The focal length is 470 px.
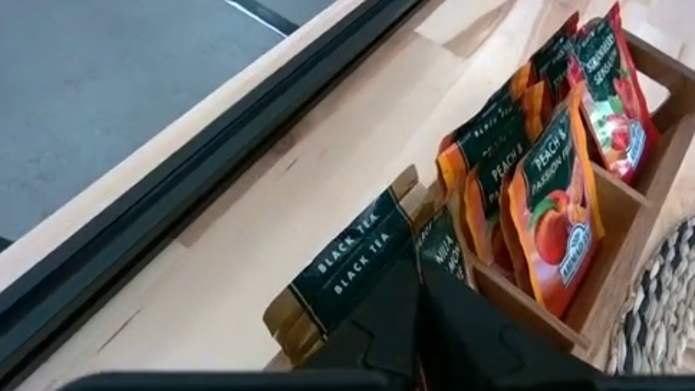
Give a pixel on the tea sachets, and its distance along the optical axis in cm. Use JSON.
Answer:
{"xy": [553, 220], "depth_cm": 16.7}

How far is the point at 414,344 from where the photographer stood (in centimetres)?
6.9

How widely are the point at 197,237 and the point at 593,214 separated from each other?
170 mm

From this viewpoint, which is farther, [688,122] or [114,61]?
[114,61]

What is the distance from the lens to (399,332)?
0.229 feet

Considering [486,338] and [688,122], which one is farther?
[688,122]

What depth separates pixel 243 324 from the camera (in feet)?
0.607

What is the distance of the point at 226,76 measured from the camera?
4.448 ft

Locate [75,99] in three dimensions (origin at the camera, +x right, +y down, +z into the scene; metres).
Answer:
(-0.699, -0.245, 1.238)

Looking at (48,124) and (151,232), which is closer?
(151,232)

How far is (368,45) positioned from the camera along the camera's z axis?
0.934 feet

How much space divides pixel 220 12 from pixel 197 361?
60.18 inches

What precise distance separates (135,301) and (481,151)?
144mm

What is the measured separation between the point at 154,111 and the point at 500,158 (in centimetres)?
123.7

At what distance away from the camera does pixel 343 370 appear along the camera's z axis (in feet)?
0.196

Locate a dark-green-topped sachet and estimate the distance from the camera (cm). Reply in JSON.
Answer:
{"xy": [362, 259], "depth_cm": 13.3}

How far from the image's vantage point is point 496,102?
0.177m

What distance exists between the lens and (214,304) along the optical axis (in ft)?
0.618

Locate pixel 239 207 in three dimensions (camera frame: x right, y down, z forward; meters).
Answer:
(-0.049, 0.006, 0.215)
